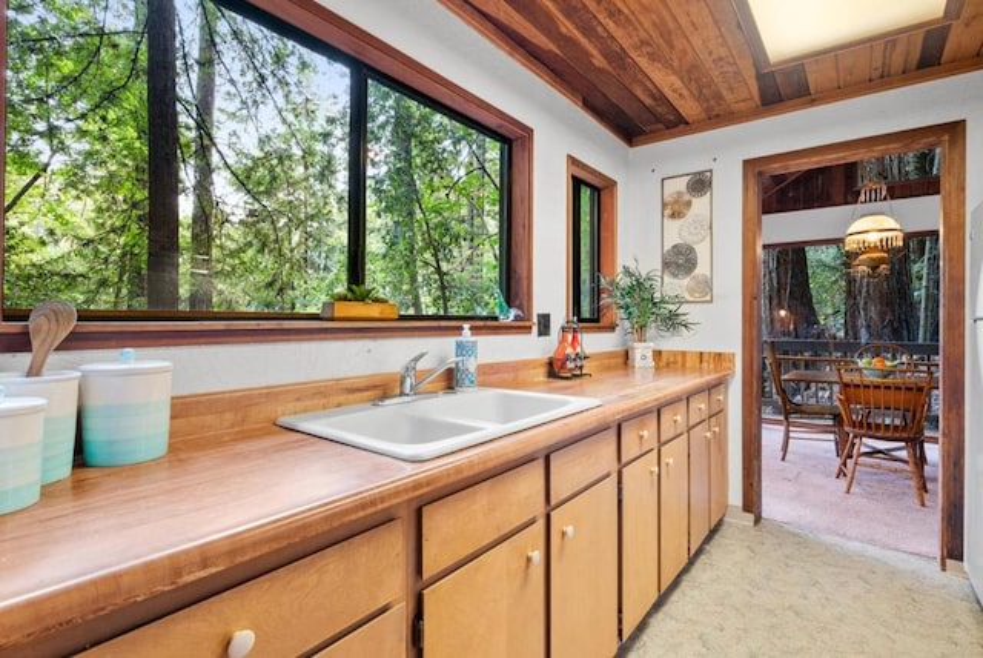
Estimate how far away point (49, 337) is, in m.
0.822
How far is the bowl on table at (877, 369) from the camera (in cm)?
349.6
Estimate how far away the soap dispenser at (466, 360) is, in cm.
170.8
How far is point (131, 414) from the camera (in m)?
0.833
